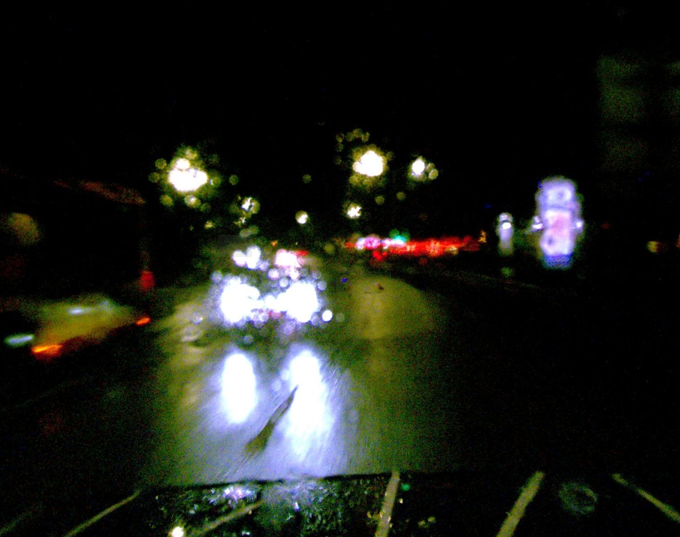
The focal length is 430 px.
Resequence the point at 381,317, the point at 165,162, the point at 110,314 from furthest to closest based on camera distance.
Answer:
the point at 165,162, the point at 381,317, the point at 110,314

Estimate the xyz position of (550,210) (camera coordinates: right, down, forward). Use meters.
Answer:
(8.10, -2.21, 15.40)

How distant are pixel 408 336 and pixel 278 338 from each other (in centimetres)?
275

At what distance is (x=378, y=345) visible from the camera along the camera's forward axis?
8314mm

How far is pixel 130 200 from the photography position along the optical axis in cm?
866

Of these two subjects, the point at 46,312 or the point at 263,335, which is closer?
the point at 46,312

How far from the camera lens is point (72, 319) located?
7043mm

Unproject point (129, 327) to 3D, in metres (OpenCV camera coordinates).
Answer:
(-3.74, 1.06, 8.38)

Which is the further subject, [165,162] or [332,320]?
[165,162]

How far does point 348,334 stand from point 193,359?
3182 mm

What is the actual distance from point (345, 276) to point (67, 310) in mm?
27250

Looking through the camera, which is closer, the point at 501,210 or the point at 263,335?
the point at 263,335

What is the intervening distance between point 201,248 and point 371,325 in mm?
68753

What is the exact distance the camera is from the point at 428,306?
43.5ft

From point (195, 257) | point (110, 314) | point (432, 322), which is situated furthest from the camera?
point (195, 257)

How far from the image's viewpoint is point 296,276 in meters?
11.4

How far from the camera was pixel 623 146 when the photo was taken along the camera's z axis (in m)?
7.63

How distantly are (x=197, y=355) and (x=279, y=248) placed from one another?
2.63 m

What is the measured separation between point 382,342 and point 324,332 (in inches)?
78.5

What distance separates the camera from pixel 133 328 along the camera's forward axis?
8.53 metres

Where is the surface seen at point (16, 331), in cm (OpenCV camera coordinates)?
(-411, 80, 618)

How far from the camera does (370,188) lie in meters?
48.2

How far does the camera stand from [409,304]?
1404 centimetres
